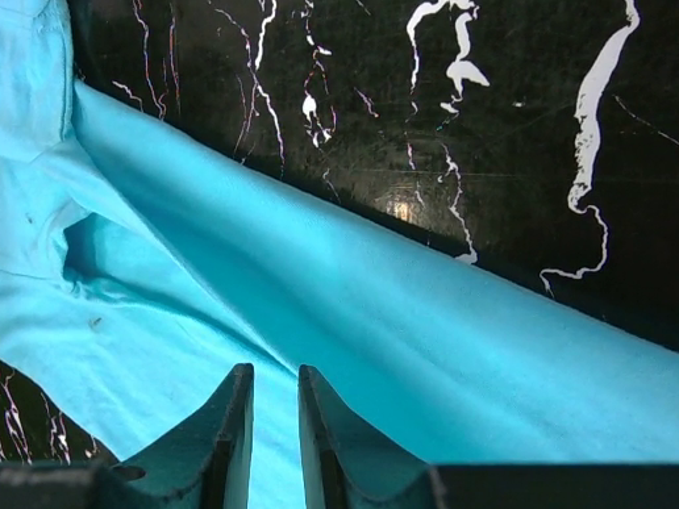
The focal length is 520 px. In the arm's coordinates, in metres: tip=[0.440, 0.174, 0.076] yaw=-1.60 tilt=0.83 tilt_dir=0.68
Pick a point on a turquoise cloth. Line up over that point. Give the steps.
Turquoise cloth: pixel (124, 263)
Spot straight below the gripper: (368, 322)
Offset right in the picture ~ -0.144 m
Offset up in the picture ~ 0.007 m
Picture right, in the arm's axes = (cos(yaw), sin(yaw)) = (cos(-1.60), sin(-1.60)) = (-0.029, -1.000)
Picture up, in the arm's axes = (-sin(yaw), cos(yaw)) = (1.000, -0.029)
Move = offset right * picture right + offset up * picture up = -0.144 * (-0.029, -1.000) + 0.007 * (1.000, -0.029) = (0.011, 0.144) m
Goal = tip + move = (0.440, 0.174) + (0.011, 0.144) = (0.451, 0.318) m
Length of the move = sqrt(0.011**2 + 0.144**2) = 0.144 m
Lined up before the move (within 0.02 m)? 0.144 >= 0.02, so no
